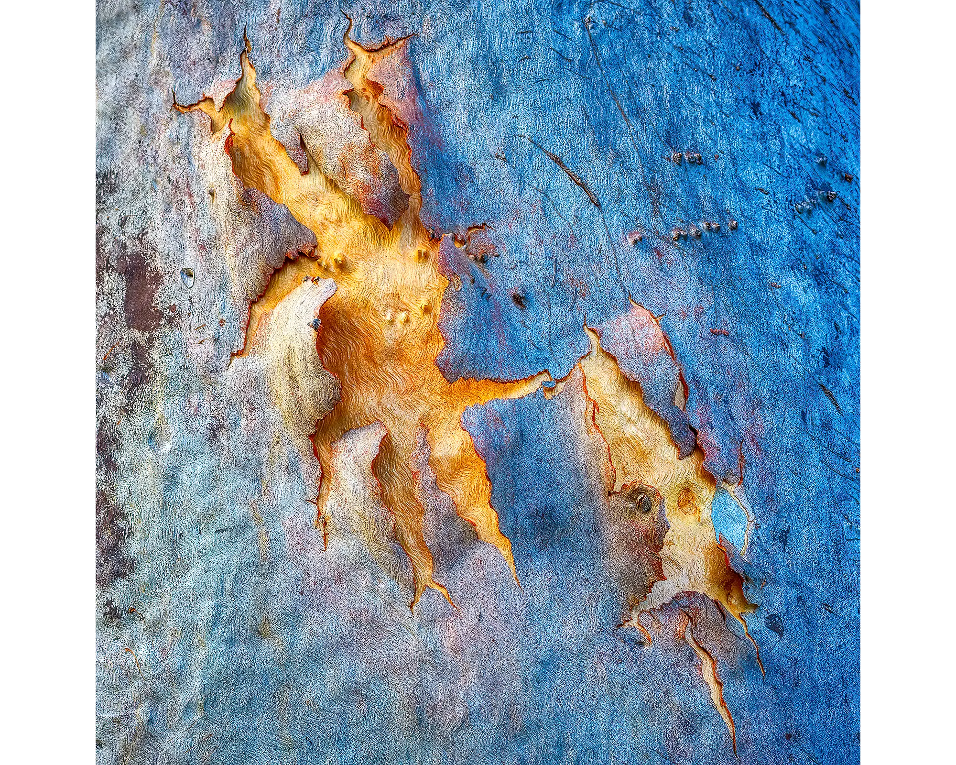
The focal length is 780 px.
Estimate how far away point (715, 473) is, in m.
0.372
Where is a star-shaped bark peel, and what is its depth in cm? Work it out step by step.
Pixel: (372, 314)
Edge pixels: (247, 47), (448, 596)
Span in pixels = √((448 − 247)² + (596 − 47)²) = 585 px
Real span ≈ 28.7 cm
Distance = focal length × real span ÷ span in pixels = 780 × 28.7 ÷ 585 = 38.3 cm
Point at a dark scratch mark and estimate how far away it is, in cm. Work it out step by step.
Pixel: (569, 173)
Edge pixels: (525, 136), (599, 203)
Span in pixels = √((599 − 525)² + (203 − 136)²) = 100 px
Real span ≈ 5.0 cm
Distance = focal length × real span ÷ span in pixels = 780 × 5.0 ÷ 100 = 39.0 cm
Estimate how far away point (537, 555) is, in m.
0.371
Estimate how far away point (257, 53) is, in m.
0.399
